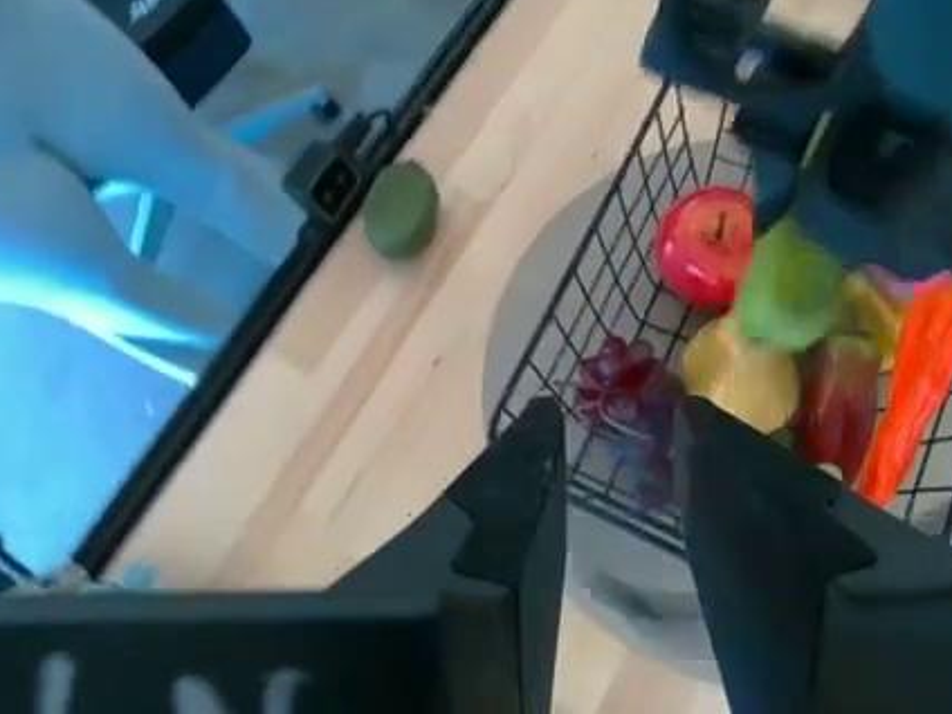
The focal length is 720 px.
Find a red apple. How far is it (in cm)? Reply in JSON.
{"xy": [706, 227], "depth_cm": 46.2}
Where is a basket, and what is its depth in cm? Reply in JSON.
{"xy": [616, 310], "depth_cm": 52.6}
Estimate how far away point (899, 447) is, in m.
0.384
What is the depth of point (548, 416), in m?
0.099
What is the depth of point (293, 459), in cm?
51.5
